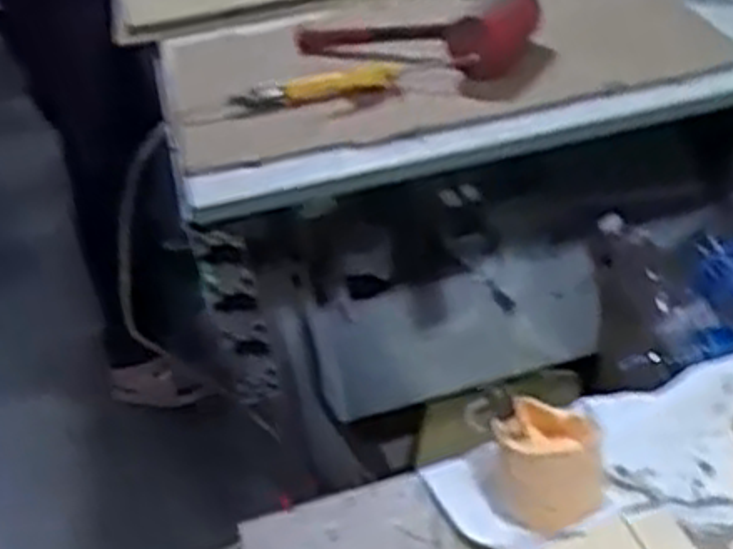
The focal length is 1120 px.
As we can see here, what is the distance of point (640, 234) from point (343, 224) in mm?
451

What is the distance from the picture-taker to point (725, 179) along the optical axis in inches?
70.11

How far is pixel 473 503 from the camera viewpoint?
69.8 centimetres

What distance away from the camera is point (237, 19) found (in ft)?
6.02

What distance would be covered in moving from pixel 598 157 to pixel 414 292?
0.34 metres

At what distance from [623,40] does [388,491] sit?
872mm

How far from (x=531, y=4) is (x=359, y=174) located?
31.1 centimetres

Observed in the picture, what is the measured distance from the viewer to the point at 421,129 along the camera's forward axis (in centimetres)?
129.4

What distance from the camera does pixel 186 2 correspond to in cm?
224.5

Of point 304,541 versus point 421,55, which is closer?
point 304,541

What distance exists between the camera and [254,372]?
1.34 meters

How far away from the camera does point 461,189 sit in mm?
1313

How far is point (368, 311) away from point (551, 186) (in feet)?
1.13

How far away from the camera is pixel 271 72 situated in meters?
1.68

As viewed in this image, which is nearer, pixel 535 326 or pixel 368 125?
pixel 368 125

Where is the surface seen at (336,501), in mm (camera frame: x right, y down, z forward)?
(-19, 145, 714)

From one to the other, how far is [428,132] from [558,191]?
530 mm

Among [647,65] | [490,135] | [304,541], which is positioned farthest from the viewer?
[647,65]

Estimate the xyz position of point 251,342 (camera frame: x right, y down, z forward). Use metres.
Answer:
(-0.132, 0.081, 1.333)

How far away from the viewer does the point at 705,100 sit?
1236mm

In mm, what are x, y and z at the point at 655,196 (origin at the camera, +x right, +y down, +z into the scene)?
(462, -127, 1776)

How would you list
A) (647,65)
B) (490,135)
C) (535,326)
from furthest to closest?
(535,326) → (647,65) → (490,135)

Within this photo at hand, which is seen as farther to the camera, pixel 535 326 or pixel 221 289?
pixel 535 326
